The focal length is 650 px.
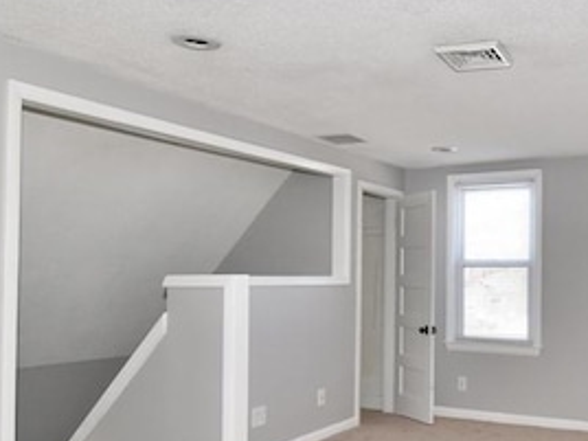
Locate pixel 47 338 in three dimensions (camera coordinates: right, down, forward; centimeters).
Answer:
(-188, 96, 569)

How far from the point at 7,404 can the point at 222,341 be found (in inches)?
40.9

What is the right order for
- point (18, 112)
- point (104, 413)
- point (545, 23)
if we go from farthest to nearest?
point (104, 413) → point (18, 112) → point (545, 23)

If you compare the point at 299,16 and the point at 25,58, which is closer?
the point at 299,16

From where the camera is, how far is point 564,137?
4584 millimetres

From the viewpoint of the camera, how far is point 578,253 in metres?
5.18

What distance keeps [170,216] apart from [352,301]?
159cm

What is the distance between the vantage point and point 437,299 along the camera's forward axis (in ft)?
19.5

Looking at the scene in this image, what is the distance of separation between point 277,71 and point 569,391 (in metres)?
3.61

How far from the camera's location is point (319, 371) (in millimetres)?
5134

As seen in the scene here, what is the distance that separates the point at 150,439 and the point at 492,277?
10.3 ft

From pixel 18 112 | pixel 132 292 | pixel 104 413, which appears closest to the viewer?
pixel 18 112

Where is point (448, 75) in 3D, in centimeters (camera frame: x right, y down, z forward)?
(82, -76, 339)

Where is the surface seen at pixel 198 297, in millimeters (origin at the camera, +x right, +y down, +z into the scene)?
(-522, 456, 3991)

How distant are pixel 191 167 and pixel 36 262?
48.9 inches

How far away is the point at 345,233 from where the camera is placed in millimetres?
5446

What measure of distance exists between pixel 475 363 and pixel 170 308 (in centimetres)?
290

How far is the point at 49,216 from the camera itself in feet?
15.8

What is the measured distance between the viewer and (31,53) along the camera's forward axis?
347 centimetres

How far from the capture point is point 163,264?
19.5ft

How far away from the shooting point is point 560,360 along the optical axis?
5183 millimetres

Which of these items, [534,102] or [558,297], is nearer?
[534,102]
